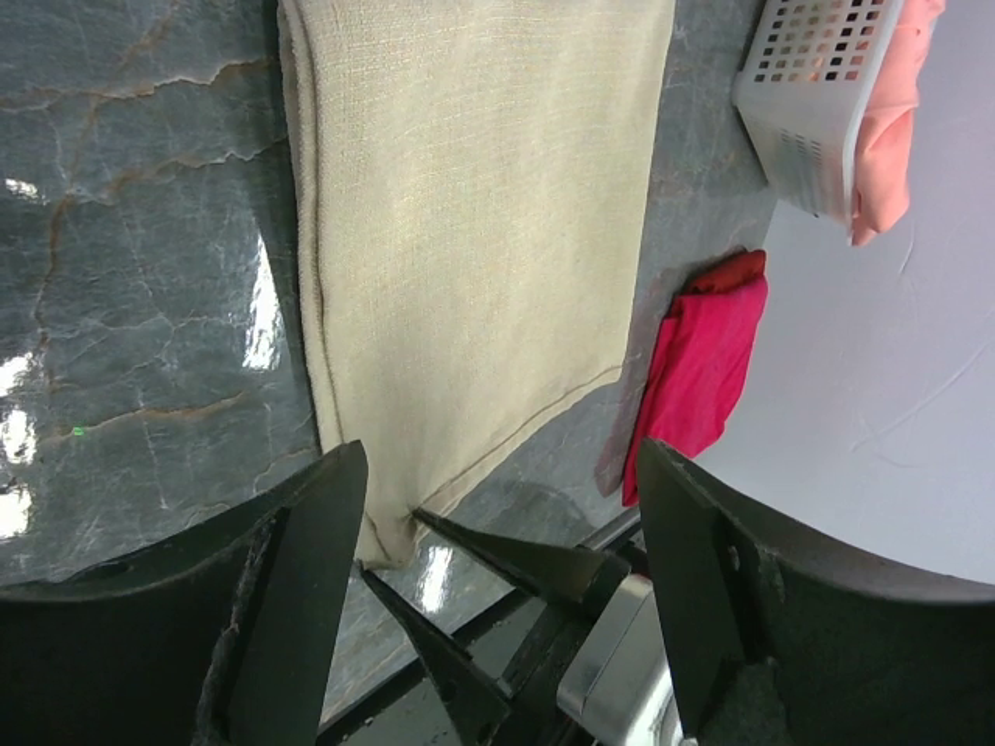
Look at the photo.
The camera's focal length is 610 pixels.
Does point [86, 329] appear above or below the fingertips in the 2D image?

above

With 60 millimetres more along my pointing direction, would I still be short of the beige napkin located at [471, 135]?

yes

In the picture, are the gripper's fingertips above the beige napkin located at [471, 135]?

no

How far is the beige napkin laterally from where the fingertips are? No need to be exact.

left 11 millimetres

